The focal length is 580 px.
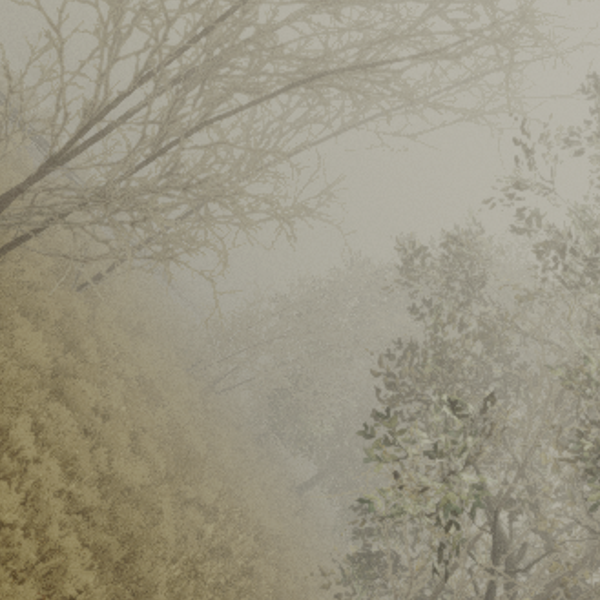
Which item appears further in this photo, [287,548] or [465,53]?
[287,548]

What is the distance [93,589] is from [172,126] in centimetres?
722

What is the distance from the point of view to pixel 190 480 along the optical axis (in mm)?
13213

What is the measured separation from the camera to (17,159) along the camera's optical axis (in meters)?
18.6

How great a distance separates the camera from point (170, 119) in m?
10.3

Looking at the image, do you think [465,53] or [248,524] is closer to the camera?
[465,53]

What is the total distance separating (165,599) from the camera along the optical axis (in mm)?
8111

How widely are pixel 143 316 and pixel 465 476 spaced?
16.2 meters

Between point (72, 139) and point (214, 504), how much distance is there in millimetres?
8287

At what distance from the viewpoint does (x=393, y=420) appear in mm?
9116

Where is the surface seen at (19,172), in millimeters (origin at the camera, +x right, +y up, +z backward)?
(-8278, 3861, -17241)

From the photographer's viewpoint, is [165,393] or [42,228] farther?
[165,393]

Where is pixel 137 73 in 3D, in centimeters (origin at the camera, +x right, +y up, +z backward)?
(-271, 381, -942)

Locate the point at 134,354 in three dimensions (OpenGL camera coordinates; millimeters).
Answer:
(-4356, -1324, -16019)

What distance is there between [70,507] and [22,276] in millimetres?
5229

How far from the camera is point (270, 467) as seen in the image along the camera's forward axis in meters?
27.4

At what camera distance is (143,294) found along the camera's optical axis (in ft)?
83.2

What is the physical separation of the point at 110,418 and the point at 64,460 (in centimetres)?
342

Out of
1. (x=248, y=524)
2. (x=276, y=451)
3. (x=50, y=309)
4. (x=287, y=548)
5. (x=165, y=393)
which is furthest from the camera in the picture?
(x=276, y=451)

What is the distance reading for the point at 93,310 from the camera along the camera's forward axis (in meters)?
15.5

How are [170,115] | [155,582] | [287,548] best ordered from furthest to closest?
[287,548] > [170,115] > [155,582]

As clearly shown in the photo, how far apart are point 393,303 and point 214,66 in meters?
18.9

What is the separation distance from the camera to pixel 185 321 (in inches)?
1355
